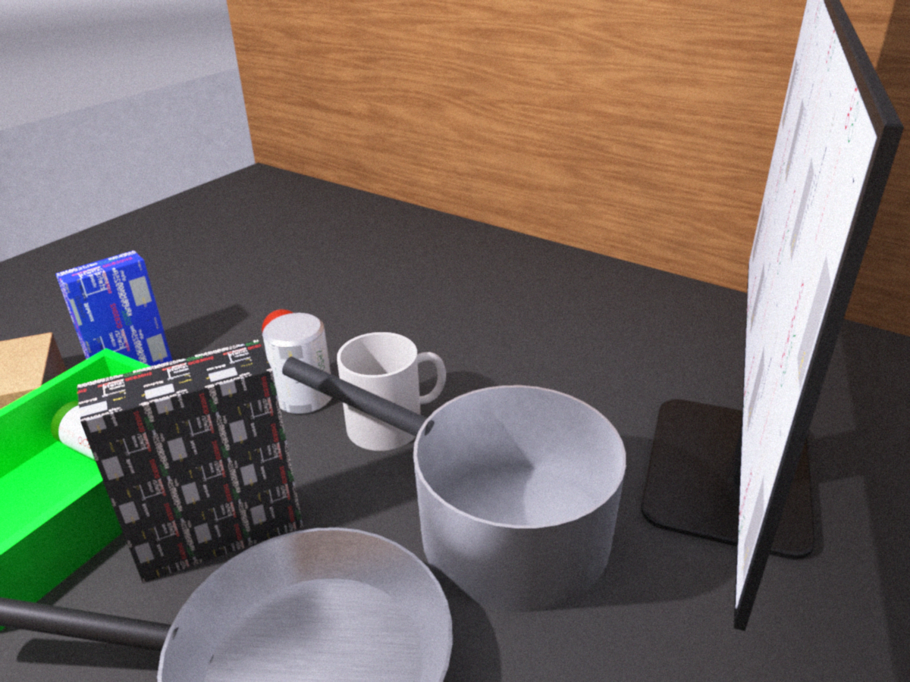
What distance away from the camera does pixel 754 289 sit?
2.732 ft

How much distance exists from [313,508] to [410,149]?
0.848m

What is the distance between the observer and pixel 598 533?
2.156 ft

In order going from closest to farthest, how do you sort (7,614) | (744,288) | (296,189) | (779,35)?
1. (7,614)
2. (779,35)
3. (744,288)
4. (296,189)

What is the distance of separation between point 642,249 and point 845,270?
881 millimetres

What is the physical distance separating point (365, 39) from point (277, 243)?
16.41 inches

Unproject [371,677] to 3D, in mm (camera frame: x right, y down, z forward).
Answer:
(-71, 286, 624)

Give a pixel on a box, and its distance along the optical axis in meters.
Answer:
(116, 309), 0.931 meters

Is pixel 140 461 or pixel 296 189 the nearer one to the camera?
pixel 140 461

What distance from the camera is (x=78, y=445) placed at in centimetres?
83.9

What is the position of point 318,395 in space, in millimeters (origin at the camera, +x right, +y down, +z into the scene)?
(-172, 69, 922)

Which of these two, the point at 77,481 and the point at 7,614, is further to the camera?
the point at 77,481

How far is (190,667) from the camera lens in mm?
619

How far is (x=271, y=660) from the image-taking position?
640 mm

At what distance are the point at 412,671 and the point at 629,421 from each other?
0.417 metres

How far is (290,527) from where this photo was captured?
0.764 meters

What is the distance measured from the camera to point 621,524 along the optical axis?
0.766 m

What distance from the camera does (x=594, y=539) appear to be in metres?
0.657
